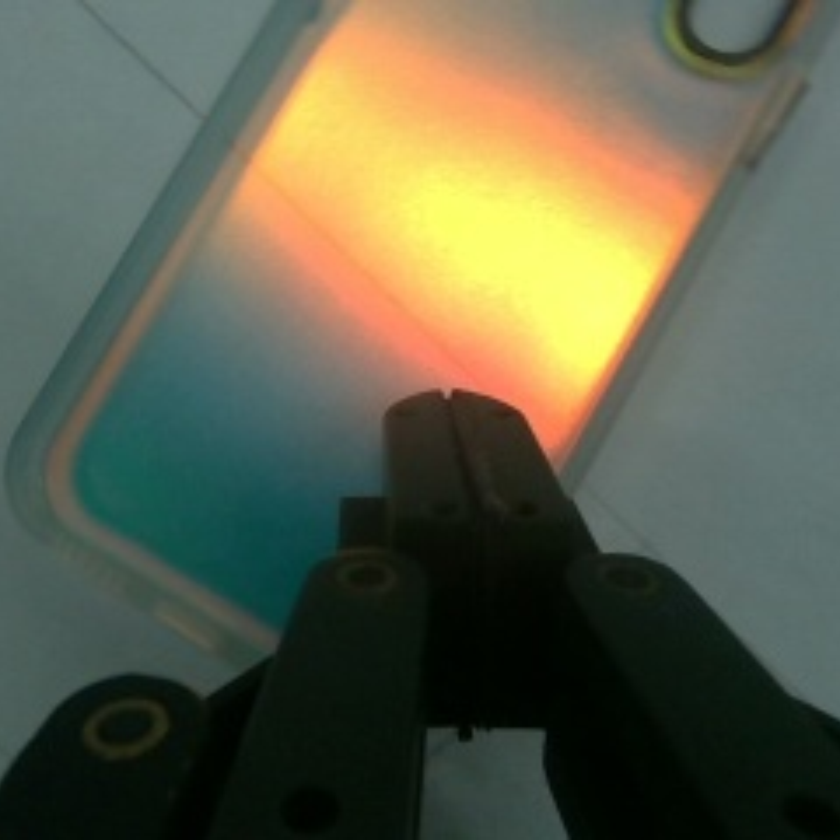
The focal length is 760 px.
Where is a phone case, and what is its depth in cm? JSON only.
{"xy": [456, 173], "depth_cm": 11.9}
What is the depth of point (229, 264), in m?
0.121
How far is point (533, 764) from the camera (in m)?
0.110
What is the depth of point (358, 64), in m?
0.122
